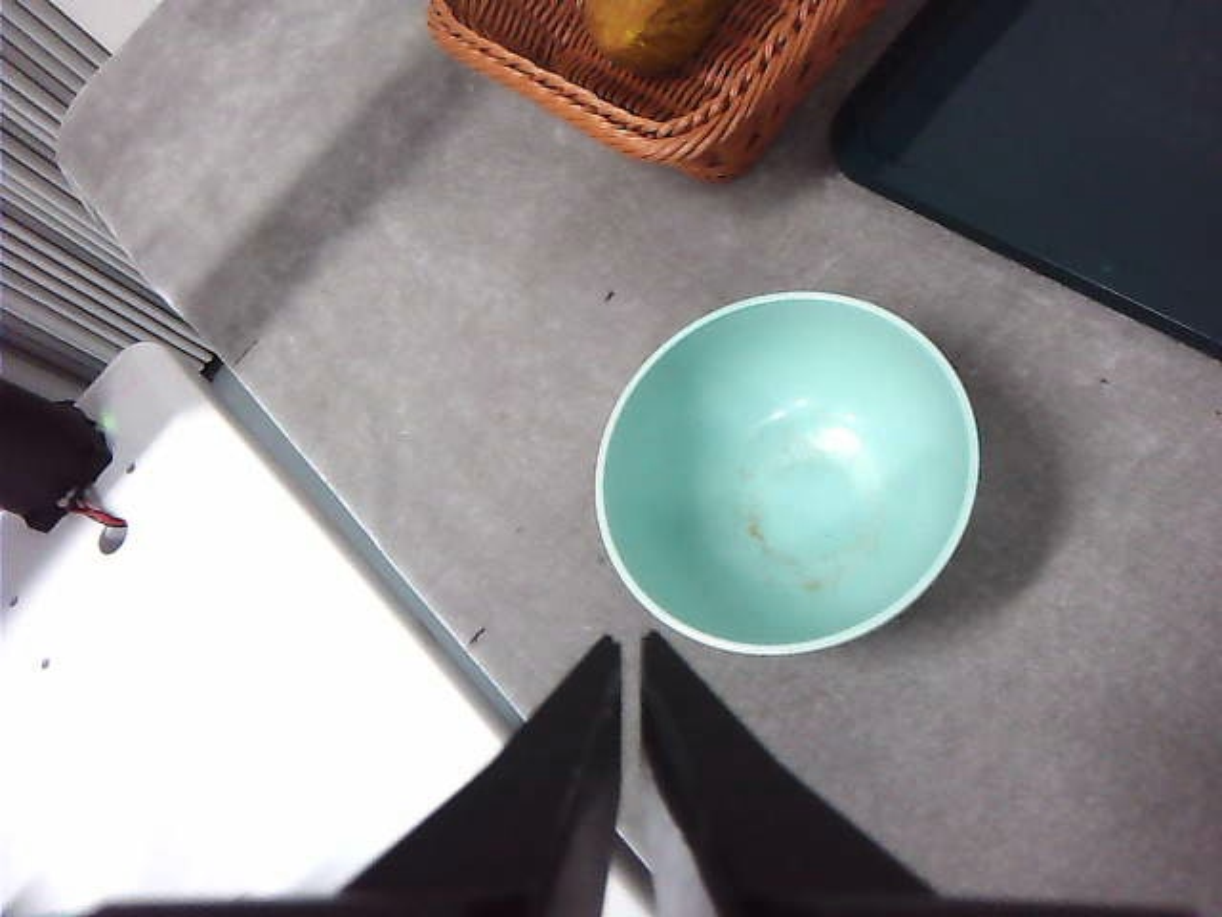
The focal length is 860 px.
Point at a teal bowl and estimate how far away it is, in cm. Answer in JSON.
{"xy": [791, 449], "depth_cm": 32.4}
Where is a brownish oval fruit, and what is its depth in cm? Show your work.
Position in the image: (652, 37)
Opposite edges: (592, 37), (709, 37)
Apparent span = 709 - 592 = 117 px
True span ~ 5.2 cm
Depth = focal length * true span / apparent span = 860 * 5.2 / 117 = 38.2 cm
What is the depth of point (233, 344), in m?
0.470
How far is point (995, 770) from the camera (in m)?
0.265
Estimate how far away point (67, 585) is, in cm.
44.7
